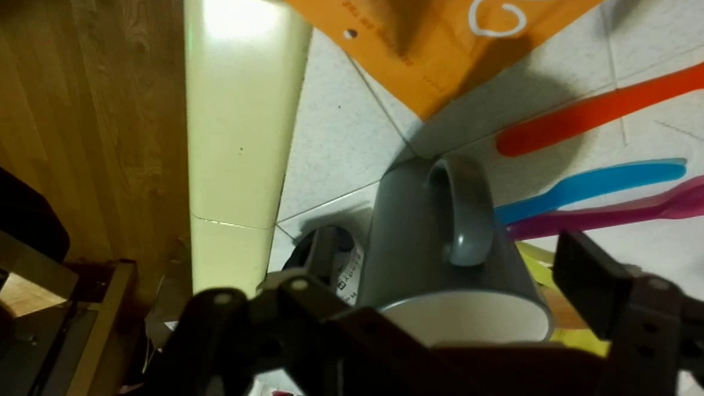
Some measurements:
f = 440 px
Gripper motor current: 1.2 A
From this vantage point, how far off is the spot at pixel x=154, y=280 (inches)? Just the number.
81.0
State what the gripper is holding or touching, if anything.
Possibly the grey mug; contact is unclear.
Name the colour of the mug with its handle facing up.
The mug is grey on the outside.
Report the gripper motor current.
1.2 A
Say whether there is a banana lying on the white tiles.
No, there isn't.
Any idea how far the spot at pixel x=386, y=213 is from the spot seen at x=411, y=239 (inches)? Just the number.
1.3
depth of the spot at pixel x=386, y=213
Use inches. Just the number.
9.3
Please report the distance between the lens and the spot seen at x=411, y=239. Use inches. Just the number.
8.1
